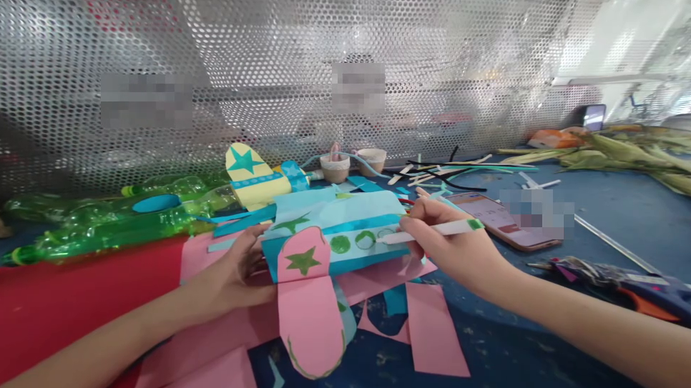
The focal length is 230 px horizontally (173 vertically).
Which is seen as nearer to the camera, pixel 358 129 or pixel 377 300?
pixel 377 300

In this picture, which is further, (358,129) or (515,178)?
(358,129)

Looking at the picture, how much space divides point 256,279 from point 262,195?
21.0 centimetres

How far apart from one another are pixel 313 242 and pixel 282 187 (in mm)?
258

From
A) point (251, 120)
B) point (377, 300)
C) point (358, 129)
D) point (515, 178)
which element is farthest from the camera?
point (251, 120)

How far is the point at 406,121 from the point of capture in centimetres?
74.3

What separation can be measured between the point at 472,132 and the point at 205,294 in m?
0.777

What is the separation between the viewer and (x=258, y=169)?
445 millimetres

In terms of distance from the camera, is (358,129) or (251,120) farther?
(251,120)

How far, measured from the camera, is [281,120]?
1.011 m

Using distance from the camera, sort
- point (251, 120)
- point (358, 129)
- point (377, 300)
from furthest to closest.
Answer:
point (251, 120) → point (358, 129) → point (377, 300)

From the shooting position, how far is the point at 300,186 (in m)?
0.456

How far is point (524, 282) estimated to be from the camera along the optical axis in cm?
17.5

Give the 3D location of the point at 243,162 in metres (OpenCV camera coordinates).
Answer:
(-0.206, -0.084, 0.453)

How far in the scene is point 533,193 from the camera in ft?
1.292

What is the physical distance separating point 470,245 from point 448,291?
0.107 m

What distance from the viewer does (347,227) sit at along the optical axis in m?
0.268

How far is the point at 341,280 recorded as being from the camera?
0.268 m

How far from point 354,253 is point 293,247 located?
0.228 feet

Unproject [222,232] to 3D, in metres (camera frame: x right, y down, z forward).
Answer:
(-0.193, 0.079, 0.361)

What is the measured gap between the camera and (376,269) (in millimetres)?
283

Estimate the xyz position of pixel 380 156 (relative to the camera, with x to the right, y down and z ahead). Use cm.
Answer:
(8.1, -11.6, 51.7)

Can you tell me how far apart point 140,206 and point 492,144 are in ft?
2.867
